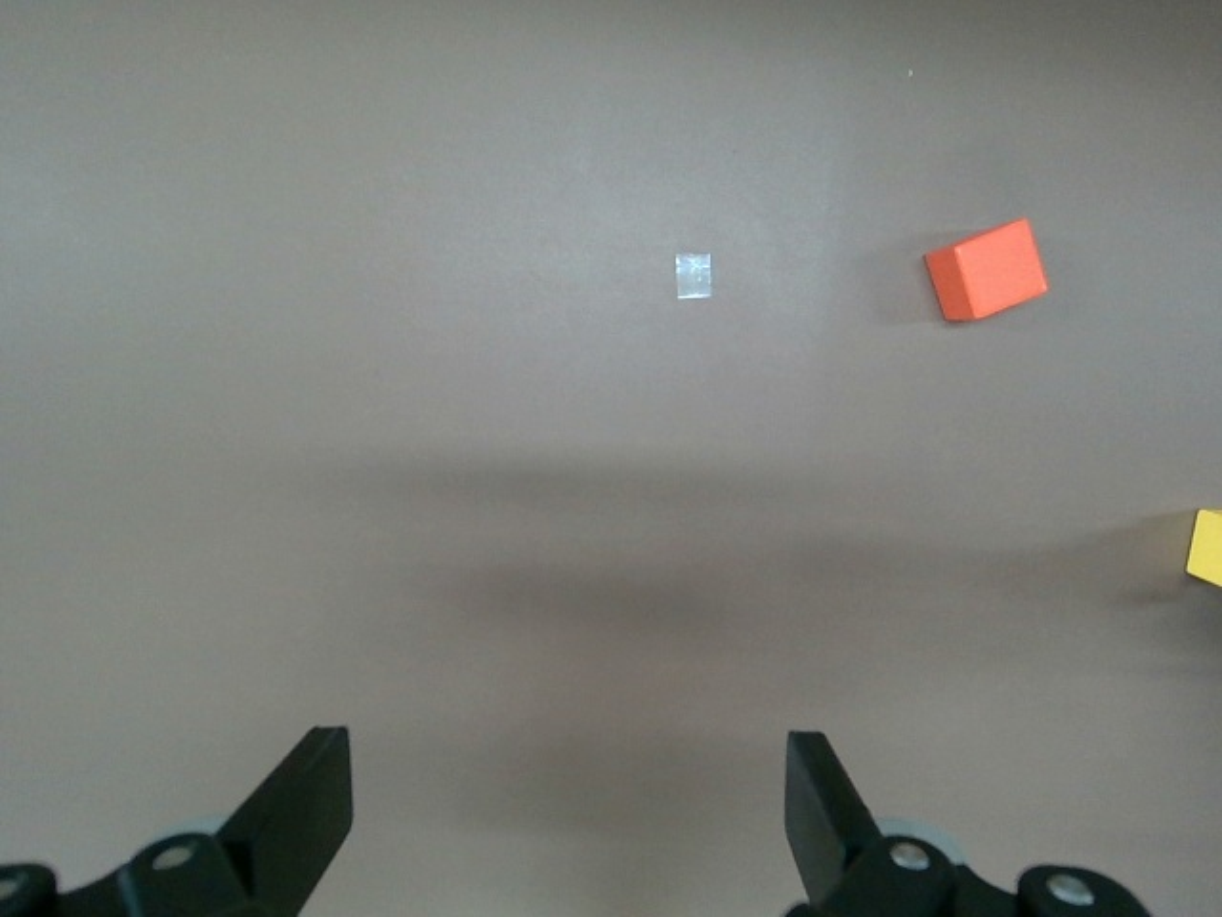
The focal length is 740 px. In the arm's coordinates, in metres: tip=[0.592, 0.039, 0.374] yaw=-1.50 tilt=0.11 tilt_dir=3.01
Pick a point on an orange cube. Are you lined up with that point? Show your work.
Orange cube: at (990, 272)
Spot straight below the gripper: (614, 450)
Offset right in the picture ≈ 0.240 m
Offset up in the picture ≈ 0.120 m
Picture right, in the arm's axes = (cos(yaw), sin(yaw)) = (cos(-1.50), sin(-1.50)) = (0.071, -0.997)
Picture up, in the arm's axes = (-sin(yaw), cos(yaw)) = (0.997, 0.071)
Move = offset right × picture right + offset up × picture up = 0.240 × (0.071, -0.997) + 0.120 × (0.997, 0.071) = (0.137, -0.231) m
Target = tip + move = (0.592, 0.039) + (0.137, -0.231) = (0.729, -0.192) m
Distance to move = √(0.137² + (-0.231)²) = 0.269 m
Lined up (within 0.02 m)? 0.269 ≥ 0.02, so no
